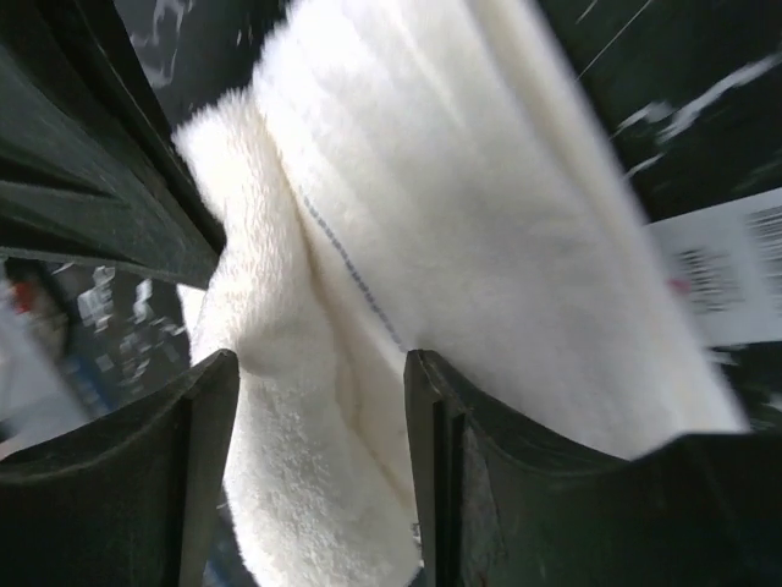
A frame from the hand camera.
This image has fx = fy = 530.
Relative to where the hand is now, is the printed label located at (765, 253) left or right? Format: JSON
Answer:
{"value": "right"}
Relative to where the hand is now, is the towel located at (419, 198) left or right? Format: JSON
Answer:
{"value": "right"}
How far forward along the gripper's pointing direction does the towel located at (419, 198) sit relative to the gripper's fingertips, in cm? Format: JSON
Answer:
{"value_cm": 2.8}
